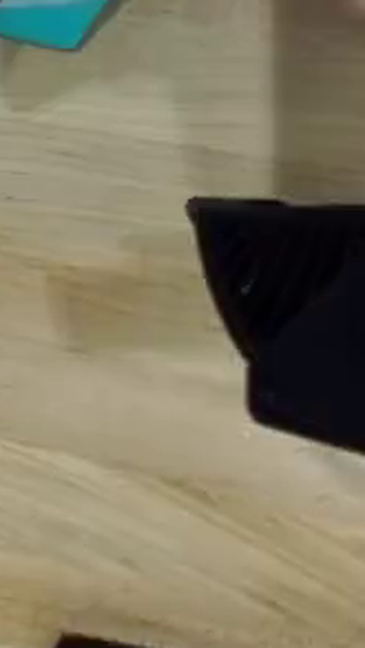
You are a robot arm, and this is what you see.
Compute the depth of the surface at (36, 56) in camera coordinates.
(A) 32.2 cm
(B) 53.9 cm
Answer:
A
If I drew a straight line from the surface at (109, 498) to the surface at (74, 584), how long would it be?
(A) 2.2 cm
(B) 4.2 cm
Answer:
B
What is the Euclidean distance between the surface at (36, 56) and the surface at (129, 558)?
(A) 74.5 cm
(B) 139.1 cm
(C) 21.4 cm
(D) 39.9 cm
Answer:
C
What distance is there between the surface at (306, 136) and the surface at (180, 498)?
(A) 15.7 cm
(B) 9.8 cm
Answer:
A
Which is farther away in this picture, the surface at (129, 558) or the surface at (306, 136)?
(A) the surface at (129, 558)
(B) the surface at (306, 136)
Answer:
A
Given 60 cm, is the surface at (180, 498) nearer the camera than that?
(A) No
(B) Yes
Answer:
B
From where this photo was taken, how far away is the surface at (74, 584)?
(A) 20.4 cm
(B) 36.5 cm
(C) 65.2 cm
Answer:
B
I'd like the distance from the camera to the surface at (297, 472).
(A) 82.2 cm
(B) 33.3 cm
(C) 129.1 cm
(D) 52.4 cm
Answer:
B
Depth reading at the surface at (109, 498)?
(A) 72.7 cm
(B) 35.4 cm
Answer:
B
